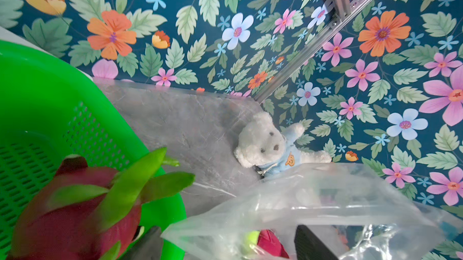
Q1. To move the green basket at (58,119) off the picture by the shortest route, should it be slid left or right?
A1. left

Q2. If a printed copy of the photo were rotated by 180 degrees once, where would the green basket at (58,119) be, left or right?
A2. right

